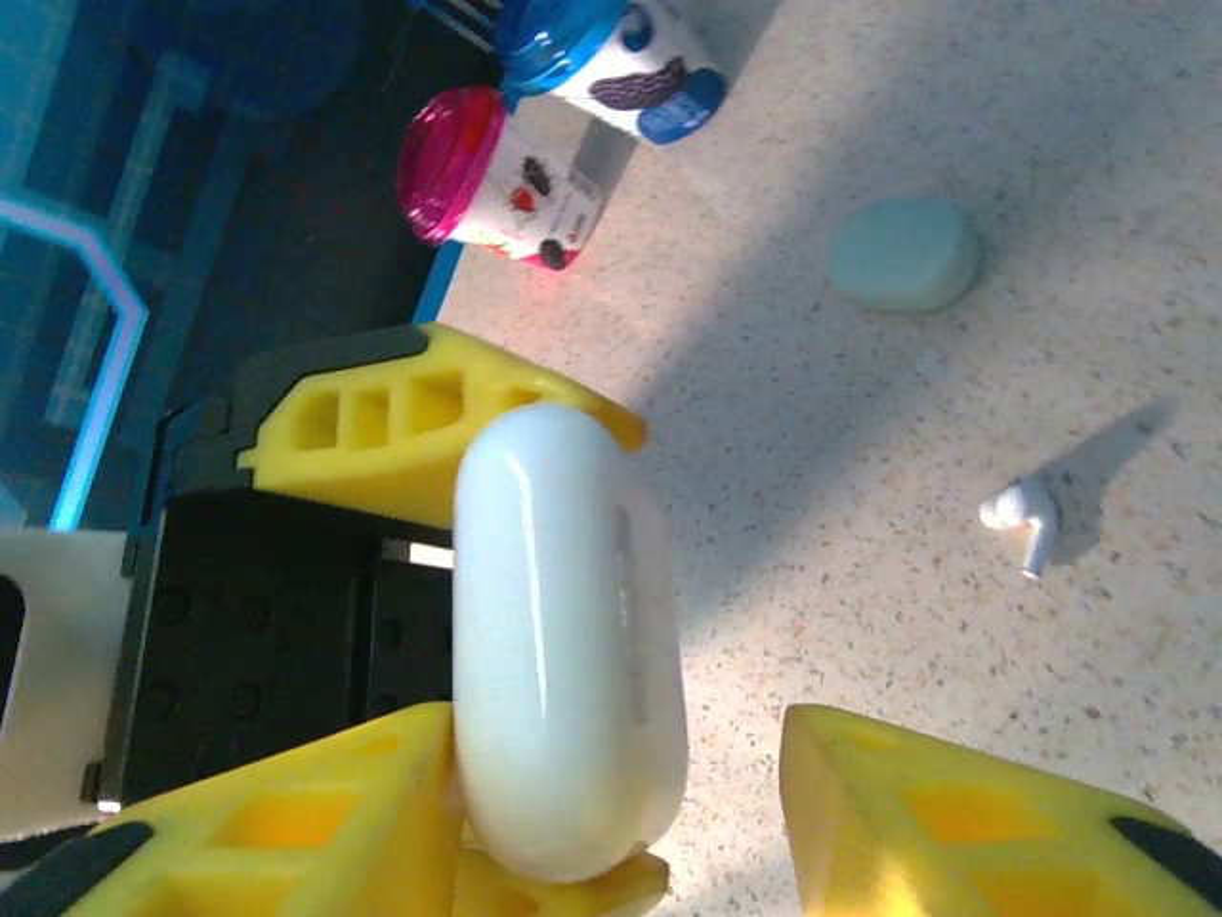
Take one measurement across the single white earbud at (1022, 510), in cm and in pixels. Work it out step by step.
Real size ≈ 2.4 cm
Edges: (1005, 489), (1053, 548)
Apparent size = √((1053 - 1005)² + (548 - 489)²) = 76 px
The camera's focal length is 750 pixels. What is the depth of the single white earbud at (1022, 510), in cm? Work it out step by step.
Distance = focal length · real size / apparent size = 750 · 2.4 / 76 = 23.7 cm
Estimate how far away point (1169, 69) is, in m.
0.255
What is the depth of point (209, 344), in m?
0.627
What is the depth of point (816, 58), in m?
0.383
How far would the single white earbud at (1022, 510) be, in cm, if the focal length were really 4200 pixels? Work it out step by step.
Distance = focal length · real size / apparent size = 4200 · 2.4 / 76 = 132.6 cm
